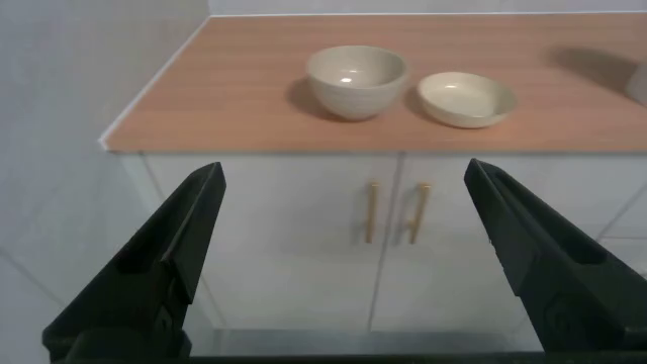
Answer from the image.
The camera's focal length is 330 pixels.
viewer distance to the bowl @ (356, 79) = 49.0 cm
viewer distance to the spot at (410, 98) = 49.5 cm
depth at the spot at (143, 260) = 8.2 cm
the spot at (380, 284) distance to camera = 67.6 cm
